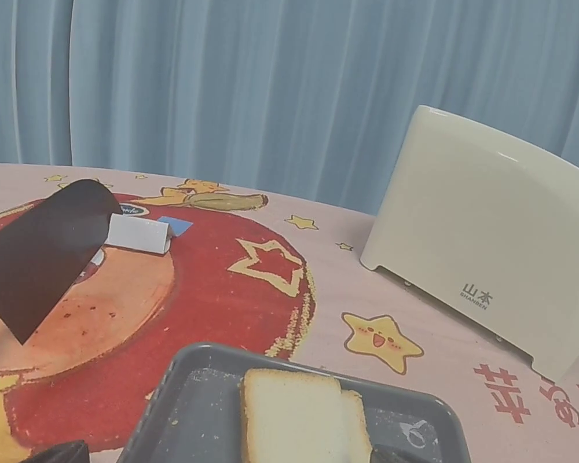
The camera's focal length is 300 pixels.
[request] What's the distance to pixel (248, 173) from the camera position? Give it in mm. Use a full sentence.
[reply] Pixel (248, 173) appears at a camera distance of 940 millimeters.
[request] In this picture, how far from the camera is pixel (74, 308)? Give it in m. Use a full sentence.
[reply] The estimated depth of pixel (74, 308) from the camera is 0.159 meters.
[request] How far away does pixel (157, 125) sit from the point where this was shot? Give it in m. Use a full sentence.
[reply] The estimated depth of pixel (157, 125) from the camera is 0.907 meters.
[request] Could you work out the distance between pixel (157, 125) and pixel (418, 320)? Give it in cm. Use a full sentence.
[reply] Measured point to point, pixel (157, 125) and pixel (418, 320) are 94.5 centimeters apart.
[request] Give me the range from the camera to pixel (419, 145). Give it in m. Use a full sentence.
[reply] Along the camera's viewing axis, pixel (419, 145) is 0.253 meters out.
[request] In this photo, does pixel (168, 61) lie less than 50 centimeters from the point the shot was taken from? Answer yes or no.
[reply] No.
